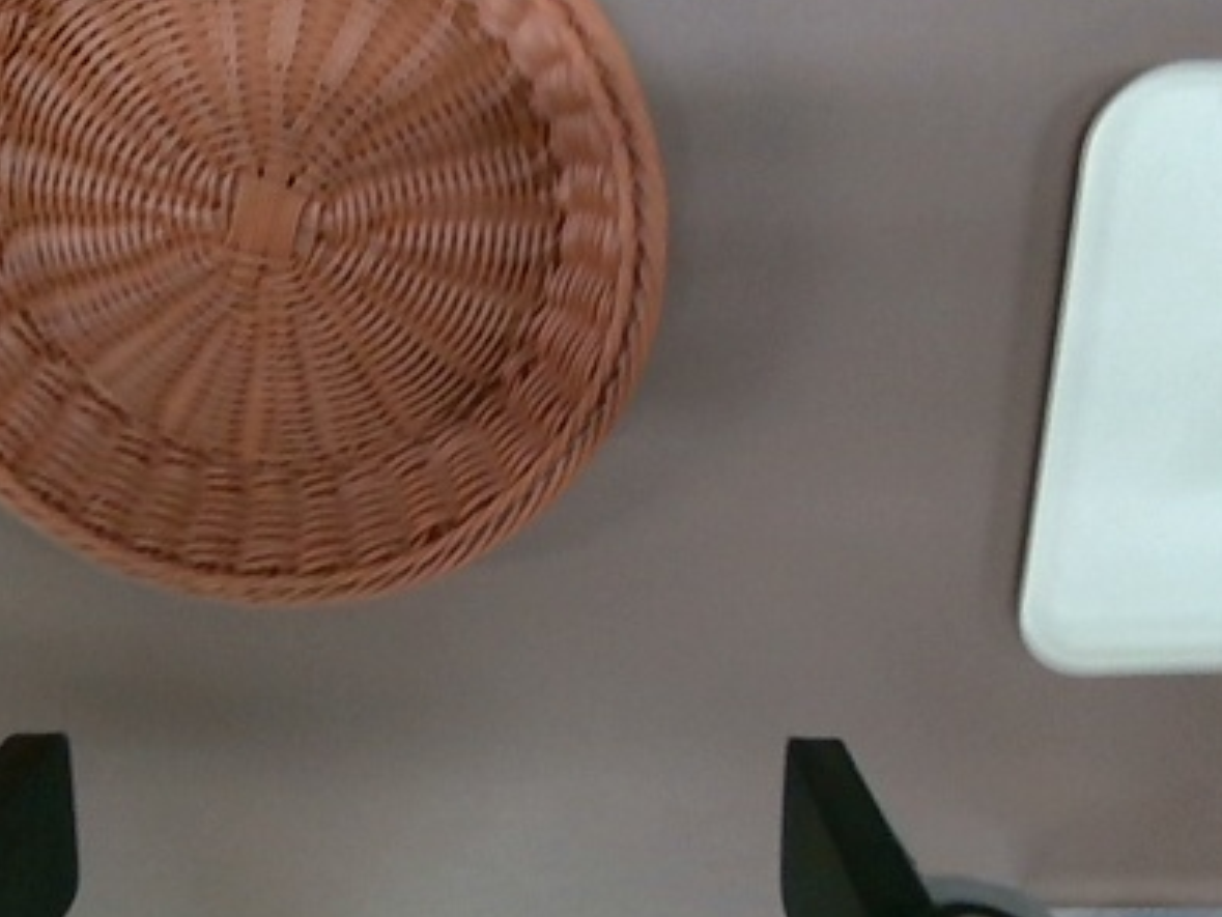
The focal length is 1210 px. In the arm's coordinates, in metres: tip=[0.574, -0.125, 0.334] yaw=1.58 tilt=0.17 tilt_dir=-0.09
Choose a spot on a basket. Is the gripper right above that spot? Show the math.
Basket: at (244, 188)
Spot straight below the gripper: (503, 229)
Gap right in the image ≈ -0.099 m
Gap up in the image ≈ 0.017 m
Image right, in the arm's axes = (cos(yaw), sin(yaw)) = (cos(1.58), sin(1.58)) = (-0.009, 1.000)
Image up, in the arm's axes = (-sin(yaw), cos(yaw)) = (-1.000, -0.009)
Move = gap right × image right + gap up × image up = -0.099 × (-0.009, 1.000) + 0.017 × (-1.000, -0.009) = (-0.016, -0.099) m
New position = tip + move = (0.574, -0.125) + (-0.016, -0.099) = (0.558, -0.224) m
Distance to move = √((-0.016)² + (-0.099)²) = 0.100 m
Lined up (within 0.02 m)? 0.100 ≥ 0.02, so no
